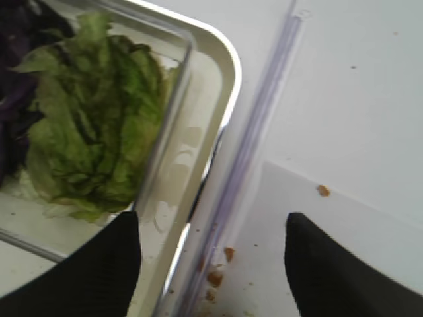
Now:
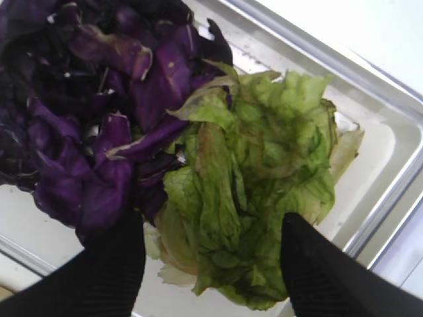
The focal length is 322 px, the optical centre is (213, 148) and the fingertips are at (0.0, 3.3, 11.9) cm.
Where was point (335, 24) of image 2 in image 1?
out of view
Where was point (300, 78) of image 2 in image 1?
[85, 17]
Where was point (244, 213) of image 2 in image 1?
[94, 143]
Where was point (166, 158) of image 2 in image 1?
[31, 116]
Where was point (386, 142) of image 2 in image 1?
[214, 75]
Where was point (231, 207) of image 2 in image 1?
[77, 137]
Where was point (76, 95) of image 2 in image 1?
out of view
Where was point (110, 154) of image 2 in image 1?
out of view
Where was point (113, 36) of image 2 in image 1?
out of view
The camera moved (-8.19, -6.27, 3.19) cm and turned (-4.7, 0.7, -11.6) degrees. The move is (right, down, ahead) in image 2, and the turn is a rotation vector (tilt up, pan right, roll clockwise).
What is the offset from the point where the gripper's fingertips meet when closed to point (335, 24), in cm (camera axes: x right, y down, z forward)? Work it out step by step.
Same point in image 1: out of view, so can't triangulate
Estimated depth ≈ 16.5 cm
Right of the camera = (x − centre x) × depth / focal length = (335 − 213) × 16.5 / 322 = 6.3 cm
Down from the camera = (y − centre y) × depth / focal length = (24 − 148) × 16.5 / 322 = -6.4 cm
Offset = (right, down, depth) − fingertips = (6.3, -6.4, 16.5) − (0.0, 3.3, 11.9) = (6.3, -9.7, 4.6) cm
Is that point where the fingertips would close? no
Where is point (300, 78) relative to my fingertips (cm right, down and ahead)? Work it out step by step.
Same point in image 1: (85, 17)
Lens distortion: small
Without the rotation = (85, 17) rotated by (4.7, -0.7, 11.6) degrees = (108, -40)
Parallax in x = 108 − 300 = -192 px
Pixels from centre = 108 − 213 = -105 px
Depth = (focal length × move right − pixels from centre × move ahead) / parallax = (322 × (-8.19) − (-105) × 3.19) / (-192) = (-2637.18 − (-334.95)) / (-192) = -2302.23 / (-192) = 12.0 cm
Right of the camera = (x − centre x) × depth / focal length = (300 − 213) × 12.0 / 322 = 3.2 cm
Down from the camera = (y − centre y) × depth / focal length = (78 − 148) × 12.0 / 322 = -2.6 cm
Offset = (right, down, depth) − fingertips = (3.2, -2.6, 12.0) − (0.0, 3.3, 11.9) = (3.2, -5.9, 0.1) cm
Is that point where the fingertips would close? no
